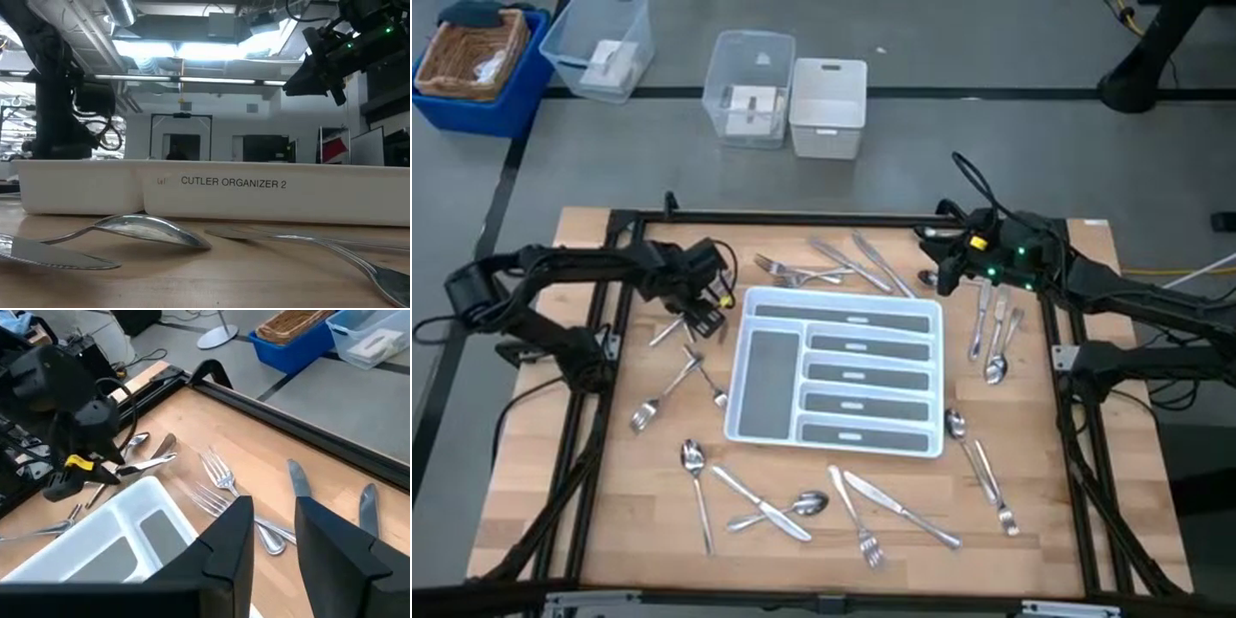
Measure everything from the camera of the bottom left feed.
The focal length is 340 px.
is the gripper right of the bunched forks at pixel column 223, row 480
yes
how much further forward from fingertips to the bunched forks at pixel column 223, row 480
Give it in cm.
32.5
